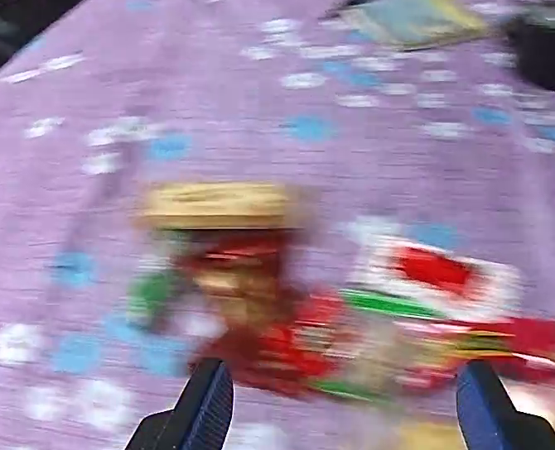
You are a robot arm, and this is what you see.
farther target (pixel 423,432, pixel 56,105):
pixel 56,105
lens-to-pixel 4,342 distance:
0.215 meters
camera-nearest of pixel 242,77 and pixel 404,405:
pixel 404,405
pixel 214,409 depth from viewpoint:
0.102 meters
